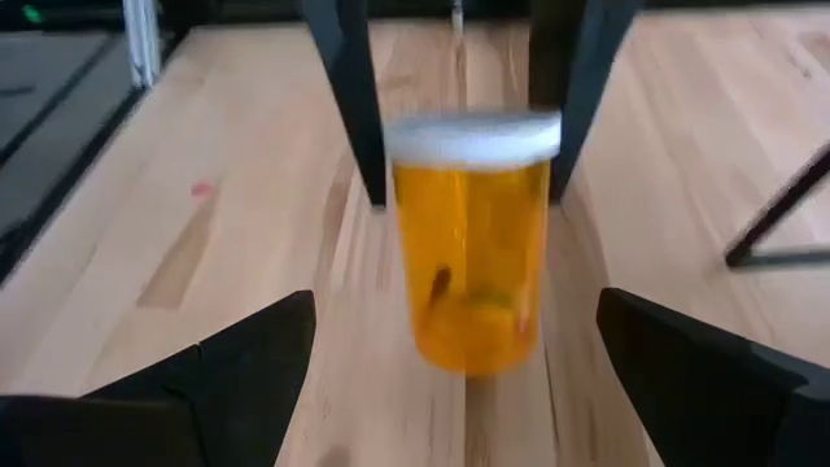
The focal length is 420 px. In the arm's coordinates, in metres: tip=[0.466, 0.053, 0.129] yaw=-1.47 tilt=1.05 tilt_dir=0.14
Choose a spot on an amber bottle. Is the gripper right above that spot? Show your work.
Amber bottle: at (472, 240)
Going straight down, the gripper lands at: (464, 358)
Offset right in the image ≈ 0.003 m
Offset up in the image ≈ 0.021 m
Image right, in the arm's axes = (cos(yaw), sin(yaw)) = (cos(-1.47), sin(-1.47)) = (0.101, -0.995)
Image up, in the arm's axes = (-sin(yaw), cos(yaw)) = (0.995, 0.101)
Move = offset right · image right + offset up · image up = 0.003 · (0.101, -0.995) + 0.021 · (0.995, 0.101) = (0.021, -0.001) m
Target = tip + move = (0.466, 0.053) + (0.021, -0.001) = (0.487, 0.052) m
Length of the move = √(0.021² + (-0.001)²) = 0.021 m
Lined up (within 0.02 m)? 0.021 ≥ 0.02, so no
